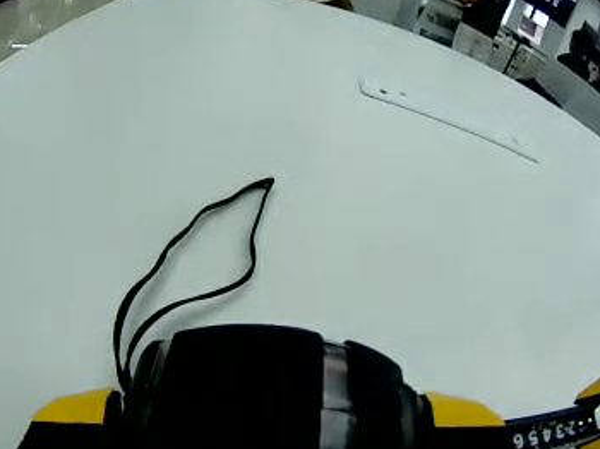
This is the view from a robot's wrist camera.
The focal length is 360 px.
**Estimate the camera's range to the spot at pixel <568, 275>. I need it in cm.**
27.5

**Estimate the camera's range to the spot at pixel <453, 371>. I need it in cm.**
17.7

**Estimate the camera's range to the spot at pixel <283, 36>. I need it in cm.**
50.5

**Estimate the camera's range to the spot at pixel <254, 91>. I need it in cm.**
33.8

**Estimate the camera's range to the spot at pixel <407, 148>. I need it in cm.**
33.8

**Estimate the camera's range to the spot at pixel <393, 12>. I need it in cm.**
98.1

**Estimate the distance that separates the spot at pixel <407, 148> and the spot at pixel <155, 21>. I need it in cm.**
41.2

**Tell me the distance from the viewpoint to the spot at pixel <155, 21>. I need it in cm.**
45.4

